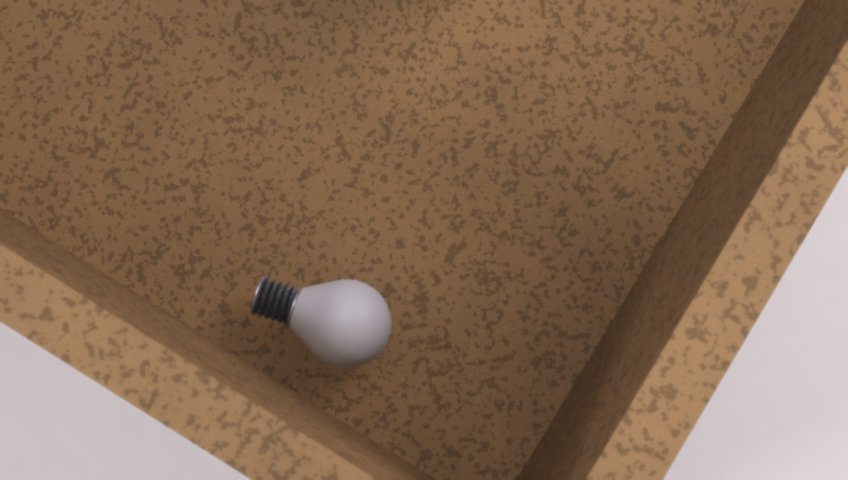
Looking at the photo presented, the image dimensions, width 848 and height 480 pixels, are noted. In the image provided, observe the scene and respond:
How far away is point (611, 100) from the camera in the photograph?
0.400m

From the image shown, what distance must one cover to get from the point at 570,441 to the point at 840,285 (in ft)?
0.390

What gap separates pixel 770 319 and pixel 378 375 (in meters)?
0.118

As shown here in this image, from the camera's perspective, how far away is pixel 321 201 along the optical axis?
15.59 inches

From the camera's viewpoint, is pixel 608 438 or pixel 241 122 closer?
pixel 608 438

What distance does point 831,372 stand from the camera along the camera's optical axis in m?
0.395

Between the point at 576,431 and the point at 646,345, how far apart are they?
0.123 ft

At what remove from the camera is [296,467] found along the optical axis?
27.2cm

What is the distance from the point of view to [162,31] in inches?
15.79

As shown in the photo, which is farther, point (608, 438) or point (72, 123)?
point (72, 123)

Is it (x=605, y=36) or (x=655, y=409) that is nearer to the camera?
(x=655, y=409)

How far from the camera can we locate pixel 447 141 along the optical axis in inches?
15.68

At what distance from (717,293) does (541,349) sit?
120mm

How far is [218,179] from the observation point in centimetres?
39.6

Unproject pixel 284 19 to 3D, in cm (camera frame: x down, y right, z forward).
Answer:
(-6.7, -4.2, 40.2)

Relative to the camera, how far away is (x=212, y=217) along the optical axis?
395 mm

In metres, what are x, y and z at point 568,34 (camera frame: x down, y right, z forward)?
(-0.062, 0.044, 0.402)

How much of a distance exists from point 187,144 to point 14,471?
10.9 cm

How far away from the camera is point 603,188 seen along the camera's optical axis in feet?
1.303

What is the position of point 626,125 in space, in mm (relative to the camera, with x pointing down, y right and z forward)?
(-34, 61, 399)

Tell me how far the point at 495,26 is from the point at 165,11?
10.0cm
